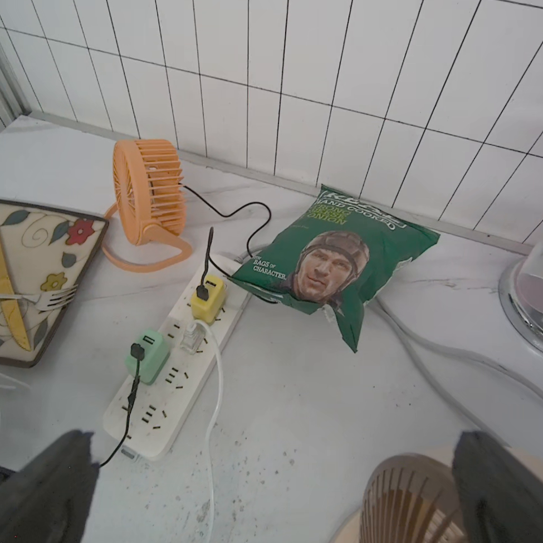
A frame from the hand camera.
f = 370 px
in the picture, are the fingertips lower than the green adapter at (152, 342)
Yes.
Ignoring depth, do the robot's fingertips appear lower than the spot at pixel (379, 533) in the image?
No.
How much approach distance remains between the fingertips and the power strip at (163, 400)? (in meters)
0.226 m or so.
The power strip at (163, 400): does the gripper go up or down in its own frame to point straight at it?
In the gripper frame, the vertical direction toward the power strip at (163, 400) is down.
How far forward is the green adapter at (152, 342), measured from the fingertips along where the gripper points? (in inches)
I'd say 9.7 in.
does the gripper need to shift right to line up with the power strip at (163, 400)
No.
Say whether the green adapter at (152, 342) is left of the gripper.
Yes.
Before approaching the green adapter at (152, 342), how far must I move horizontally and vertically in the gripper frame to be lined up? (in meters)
Move the gripper 0.140 m left and 0.184 m down.
